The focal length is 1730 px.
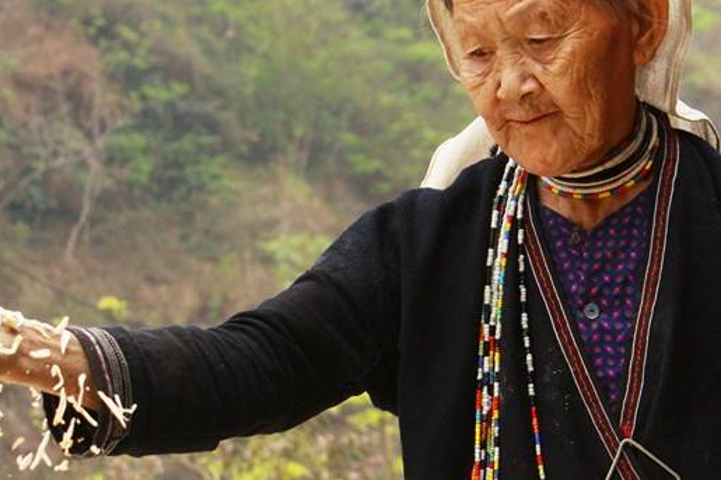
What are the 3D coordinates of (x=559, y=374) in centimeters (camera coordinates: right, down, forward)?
(36, 24, 313)

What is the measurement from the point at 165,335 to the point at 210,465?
98 centimetres

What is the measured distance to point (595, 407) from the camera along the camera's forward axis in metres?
3.11

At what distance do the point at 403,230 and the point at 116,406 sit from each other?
2.13 feet

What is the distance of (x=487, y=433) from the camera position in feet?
10.3

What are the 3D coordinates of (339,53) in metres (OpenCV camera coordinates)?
(-0.04, -0.40, 3.71)

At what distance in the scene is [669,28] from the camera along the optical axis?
3.20 m

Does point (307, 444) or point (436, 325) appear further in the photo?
point (307, 444)

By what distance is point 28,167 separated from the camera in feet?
11.9

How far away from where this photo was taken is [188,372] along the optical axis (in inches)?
120

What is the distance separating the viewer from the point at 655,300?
314 cm

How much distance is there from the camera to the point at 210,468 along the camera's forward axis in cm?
396

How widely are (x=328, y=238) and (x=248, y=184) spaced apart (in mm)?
270

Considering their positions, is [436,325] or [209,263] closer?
[436,325]

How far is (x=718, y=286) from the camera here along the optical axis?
3144 mm

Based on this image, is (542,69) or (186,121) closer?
(542,69)

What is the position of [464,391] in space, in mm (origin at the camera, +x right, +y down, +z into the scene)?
(188, 275, 3160)

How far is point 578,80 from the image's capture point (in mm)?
3114

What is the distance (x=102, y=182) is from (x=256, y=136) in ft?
1.13

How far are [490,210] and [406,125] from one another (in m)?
0.55

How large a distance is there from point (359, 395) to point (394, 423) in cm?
81
